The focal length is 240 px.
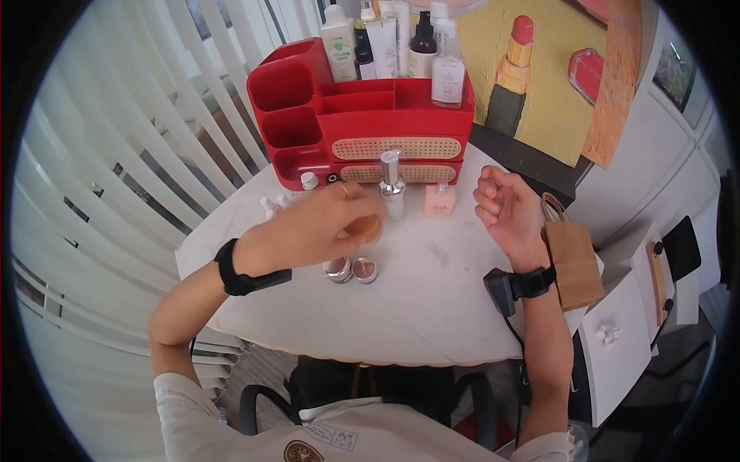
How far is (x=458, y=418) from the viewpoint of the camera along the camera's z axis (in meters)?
0.797

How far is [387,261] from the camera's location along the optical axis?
0.377m

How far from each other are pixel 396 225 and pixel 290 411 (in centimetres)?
63.2

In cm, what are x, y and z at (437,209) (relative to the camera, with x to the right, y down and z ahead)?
(10.0, -3.2, 37.3)

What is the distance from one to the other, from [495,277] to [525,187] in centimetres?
12.3

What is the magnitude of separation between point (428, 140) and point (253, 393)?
0.662 meters

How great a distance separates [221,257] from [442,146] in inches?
12.74

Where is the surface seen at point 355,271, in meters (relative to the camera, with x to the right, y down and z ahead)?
(-0.029, 0.062, 0.347)

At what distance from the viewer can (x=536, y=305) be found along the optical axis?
0.247 meters

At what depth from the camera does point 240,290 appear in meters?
0.211

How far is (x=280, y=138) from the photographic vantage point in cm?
37.9

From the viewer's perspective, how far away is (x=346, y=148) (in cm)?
34.9

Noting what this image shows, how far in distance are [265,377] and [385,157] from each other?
3.795ft

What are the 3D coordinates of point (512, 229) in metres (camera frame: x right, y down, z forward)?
(0.176, 0.000, 0.268)

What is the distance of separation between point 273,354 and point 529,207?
1197 millimetres

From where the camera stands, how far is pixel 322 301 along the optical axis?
0.355m

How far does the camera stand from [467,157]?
45.1 cm

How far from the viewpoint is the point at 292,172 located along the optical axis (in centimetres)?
44.7
